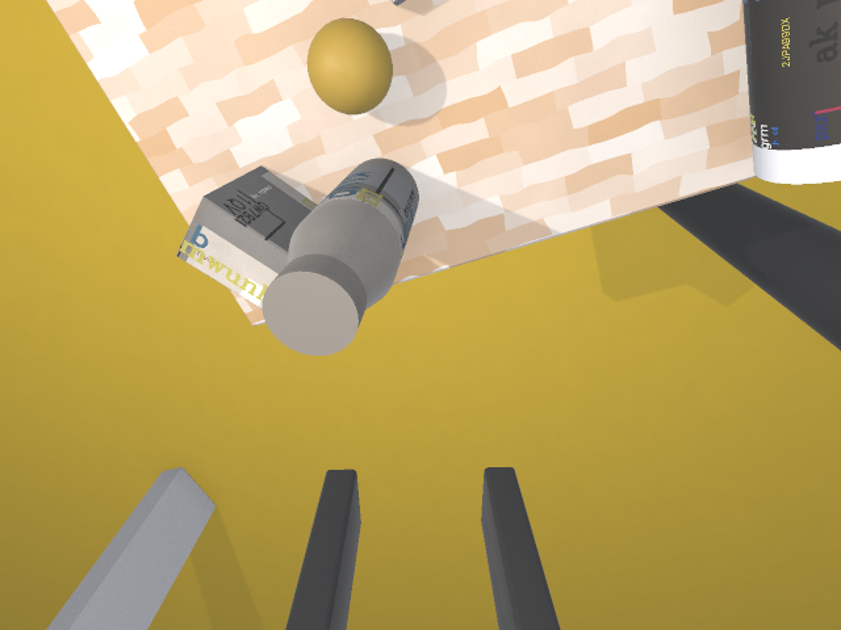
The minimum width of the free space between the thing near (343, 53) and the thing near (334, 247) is 2.4 centimeters.
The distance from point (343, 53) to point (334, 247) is 9.5 centimeters.
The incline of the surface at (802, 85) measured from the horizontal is 51 deg.
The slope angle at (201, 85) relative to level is 0 deg.
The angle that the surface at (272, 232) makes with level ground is 89 deg.
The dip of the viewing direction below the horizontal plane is 59 deg.
